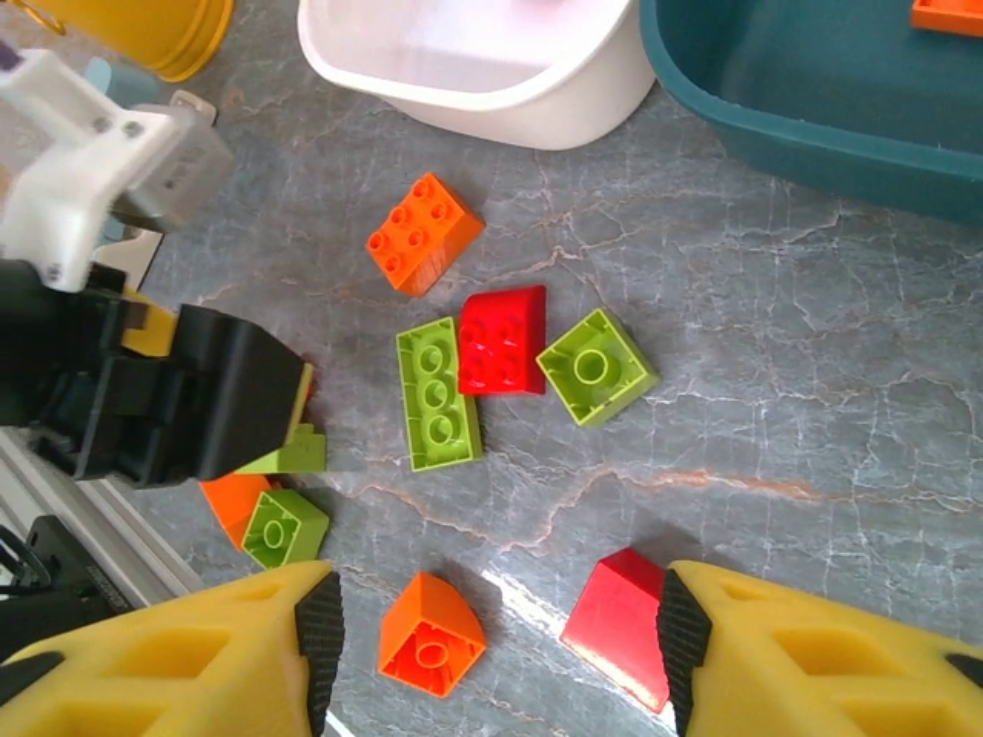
(1) Putting the red brick at (622,622) and the orange brick at (432,630) in a lunchbox without changing their sideways order in the image, on which side does the orange brick at (432,630) end up: left or right?
Solution: left
(2) Poking the red brick at (622,622) so it drifts toward the orange brick at (432,630): right or left side, as the camera sees it?
Solution: right
